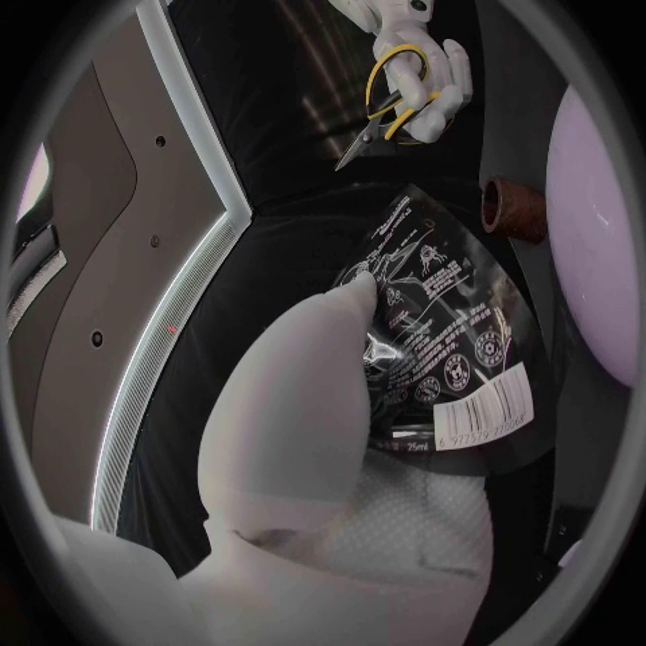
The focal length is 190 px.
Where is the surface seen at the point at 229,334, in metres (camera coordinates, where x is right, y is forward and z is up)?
(-0.516, 0.905, -0.047)

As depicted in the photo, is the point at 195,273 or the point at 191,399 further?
the point at 195,273

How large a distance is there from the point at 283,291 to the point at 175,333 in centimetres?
89.1

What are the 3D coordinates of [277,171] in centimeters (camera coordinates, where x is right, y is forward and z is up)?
(-37.4, 123.4, 96.5)

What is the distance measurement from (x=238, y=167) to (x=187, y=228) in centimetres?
62.4

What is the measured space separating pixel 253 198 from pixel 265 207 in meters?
0.14

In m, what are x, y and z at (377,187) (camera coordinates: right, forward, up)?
(0.351, 1.068, 0.728)

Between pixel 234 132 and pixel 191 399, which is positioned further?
pixel 234 132

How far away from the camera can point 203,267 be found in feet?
4.02

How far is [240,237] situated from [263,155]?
2.017 ft

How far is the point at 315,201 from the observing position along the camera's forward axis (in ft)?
4.16

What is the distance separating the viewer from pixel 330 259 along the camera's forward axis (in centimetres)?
93.0

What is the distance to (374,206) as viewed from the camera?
1.04 metres

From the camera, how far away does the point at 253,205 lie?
155.0cm

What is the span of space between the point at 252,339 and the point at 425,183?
4.041ft

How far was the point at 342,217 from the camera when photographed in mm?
1090

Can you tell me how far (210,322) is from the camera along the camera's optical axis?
1.02 m

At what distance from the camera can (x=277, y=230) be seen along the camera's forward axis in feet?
4.23

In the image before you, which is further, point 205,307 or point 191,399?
point 205,307

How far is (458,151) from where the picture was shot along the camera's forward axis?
683mm

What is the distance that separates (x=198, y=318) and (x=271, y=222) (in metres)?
0.84
